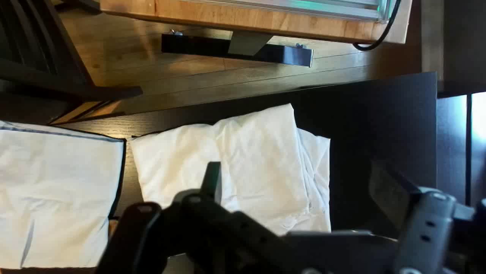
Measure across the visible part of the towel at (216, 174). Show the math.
Real span ≈ 38.7 cm
Opposite edges: (139, 180), (328, 166)
Span in the image = √((328 − 139)² + (180 − 166)²) = 190 px
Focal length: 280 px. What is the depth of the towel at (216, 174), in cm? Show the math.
Distance = focal length × real span ÷ span in the image = 280 × 38.7 ÷ 190 = 57.0 cm
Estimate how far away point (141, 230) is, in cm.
9.6
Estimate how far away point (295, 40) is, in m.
1.32
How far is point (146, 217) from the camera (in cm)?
10.3
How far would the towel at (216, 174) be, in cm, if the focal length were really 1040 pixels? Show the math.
Distance = focal length × real span ÷ span in the image = 1040 × 38.7 ÷ 190 = 211.8 cm
